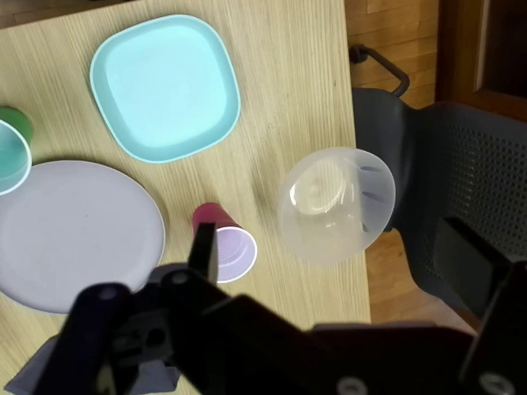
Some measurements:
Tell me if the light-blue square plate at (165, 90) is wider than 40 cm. No
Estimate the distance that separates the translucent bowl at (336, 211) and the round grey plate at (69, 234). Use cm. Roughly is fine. Around 45 cm
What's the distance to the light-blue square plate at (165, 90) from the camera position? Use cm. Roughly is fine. Around 58 cm
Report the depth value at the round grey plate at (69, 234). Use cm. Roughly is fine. Around 62 cm
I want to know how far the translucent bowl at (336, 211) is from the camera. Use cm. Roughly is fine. Around 75 cm
